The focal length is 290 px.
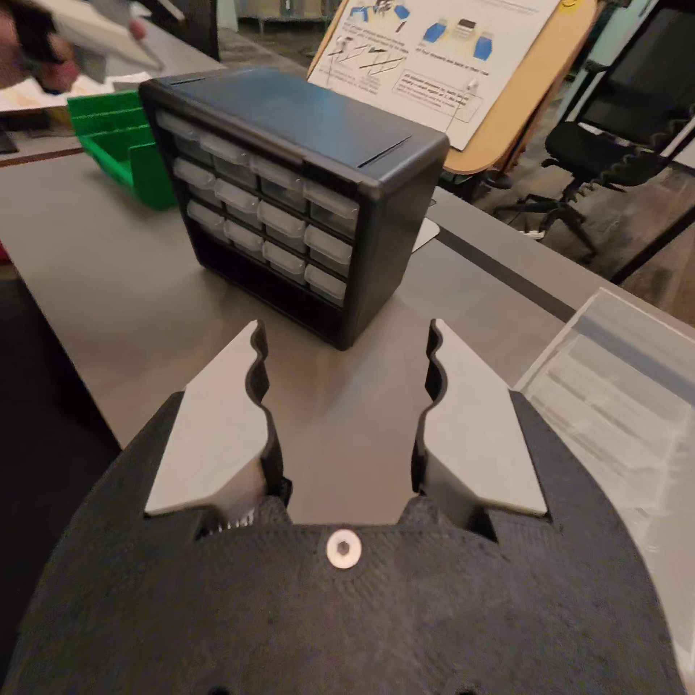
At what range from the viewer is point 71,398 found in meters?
0.31

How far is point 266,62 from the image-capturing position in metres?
3.30

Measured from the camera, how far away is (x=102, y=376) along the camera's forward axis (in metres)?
0.33

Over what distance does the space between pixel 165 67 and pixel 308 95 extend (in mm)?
1006

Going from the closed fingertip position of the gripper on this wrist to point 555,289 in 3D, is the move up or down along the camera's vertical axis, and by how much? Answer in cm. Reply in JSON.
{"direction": "up", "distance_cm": 8.9}

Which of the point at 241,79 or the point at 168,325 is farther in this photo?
the point at 168,325

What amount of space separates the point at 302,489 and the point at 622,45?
476.9 cm

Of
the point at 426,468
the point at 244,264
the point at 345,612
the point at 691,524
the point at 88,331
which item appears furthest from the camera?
the point at 244,264

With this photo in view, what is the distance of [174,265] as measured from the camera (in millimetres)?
438

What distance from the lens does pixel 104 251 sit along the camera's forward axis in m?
0.43

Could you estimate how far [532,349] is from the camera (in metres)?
0.43

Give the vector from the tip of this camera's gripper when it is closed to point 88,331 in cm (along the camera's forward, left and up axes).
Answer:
(20.2, 31.6, 0.4)

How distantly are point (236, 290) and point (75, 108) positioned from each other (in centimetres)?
45.0

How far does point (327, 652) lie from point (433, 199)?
74.8 cm

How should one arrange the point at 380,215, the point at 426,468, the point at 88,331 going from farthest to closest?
the point at 88,331, the point at 380,215, the point at 426,468

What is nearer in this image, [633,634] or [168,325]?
[633,634]

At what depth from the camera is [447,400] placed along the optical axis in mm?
86

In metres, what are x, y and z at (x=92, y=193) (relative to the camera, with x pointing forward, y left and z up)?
(0.511, 0.446, 0.270)

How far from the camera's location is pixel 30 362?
32.6 cm

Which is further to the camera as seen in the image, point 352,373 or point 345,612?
point 352,373

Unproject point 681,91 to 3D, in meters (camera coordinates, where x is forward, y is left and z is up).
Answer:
(1.390, -1.590, 1.219)

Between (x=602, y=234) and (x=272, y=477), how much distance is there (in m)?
2.79

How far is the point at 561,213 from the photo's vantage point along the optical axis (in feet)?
5.78

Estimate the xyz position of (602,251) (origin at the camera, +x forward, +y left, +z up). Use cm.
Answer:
(191.3, -167.5, 62.8)

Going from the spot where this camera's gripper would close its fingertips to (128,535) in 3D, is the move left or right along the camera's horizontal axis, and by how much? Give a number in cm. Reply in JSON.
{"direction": "left", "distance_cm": 4.1}

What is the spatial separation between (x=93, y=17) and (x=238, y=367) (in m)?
0.32

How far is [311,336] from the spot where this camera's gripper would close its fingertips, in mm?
246
